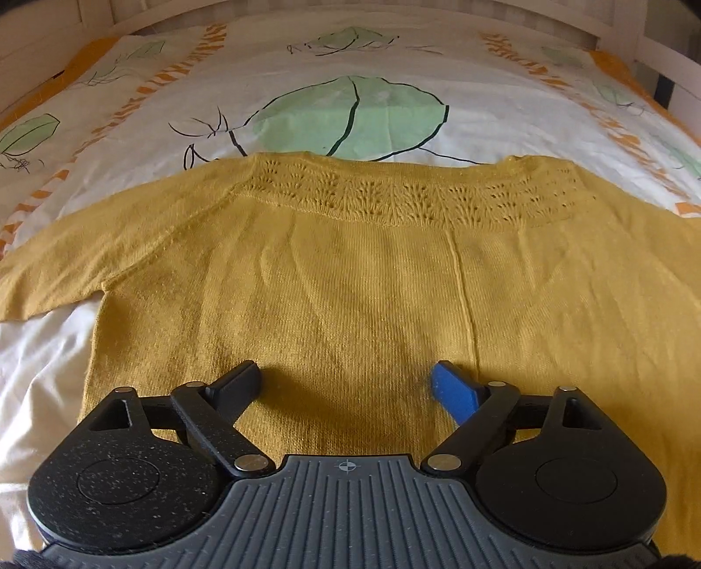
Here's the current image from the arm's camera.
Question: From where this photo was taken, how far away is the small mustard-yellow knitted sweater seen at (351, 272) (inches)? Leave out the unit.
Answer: 6.9

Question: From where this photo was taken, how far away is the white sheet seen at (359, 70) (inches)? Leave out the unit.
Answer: 17.1

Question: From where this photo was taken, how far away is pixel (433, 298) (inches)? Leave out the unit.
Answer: 6.4

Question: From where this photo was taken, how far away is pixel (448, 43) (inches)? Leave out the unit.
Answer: 23.4

